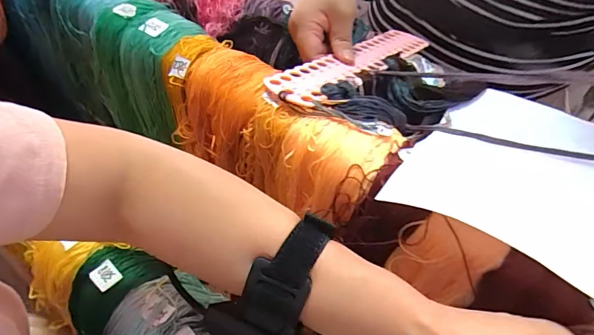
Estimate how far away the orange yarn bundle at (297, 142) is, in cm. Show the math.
Endpoints: (163, 60), (377, 175)
Physical span ≈ 23.4 cm
Span in the image = √((377 − 163)² + (175 − 60)²) = 243 px
Focal length ≈ 390 px
Distance from the camera = focal length × physical span ÷ span in the image = 390 × 23.4 ÷ 243 = 37.6 cm
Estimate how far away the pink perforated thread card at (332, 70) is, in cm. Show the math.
Endpoints: (266, 102), (427, 41)
Physical span ≈ 19.7 cm
Span in the image = √((427 − 266)² + (102 − 41)²) = 172 px
Distance from the camera = focal length × physical span ÷ span in the image = 390 × 19.7 ÷ 172 = 44.7 cm
